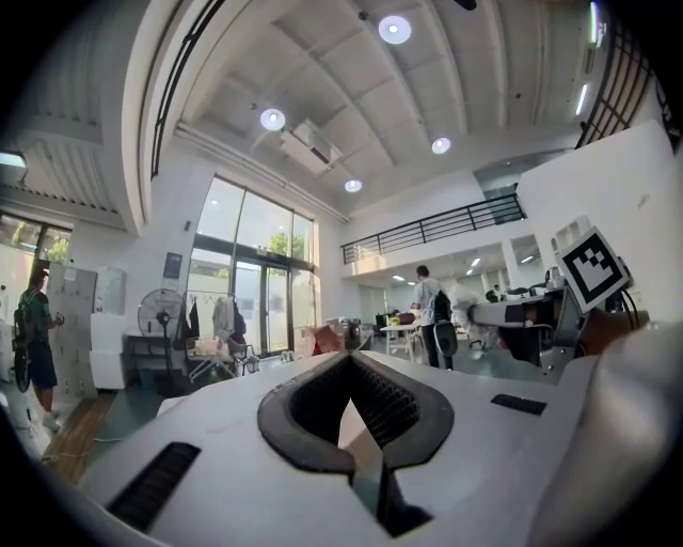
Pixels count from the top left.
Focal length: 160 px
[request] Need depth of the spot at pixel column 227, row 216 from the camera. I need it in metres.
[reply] 3.26
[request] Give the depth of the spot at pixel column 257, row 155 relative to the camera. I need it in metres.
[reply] 3.58
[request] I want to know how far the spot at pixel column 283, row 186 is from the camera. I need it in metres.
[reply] 4.20
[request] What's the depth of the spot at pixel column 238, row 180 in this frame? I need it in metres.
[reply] 3.42
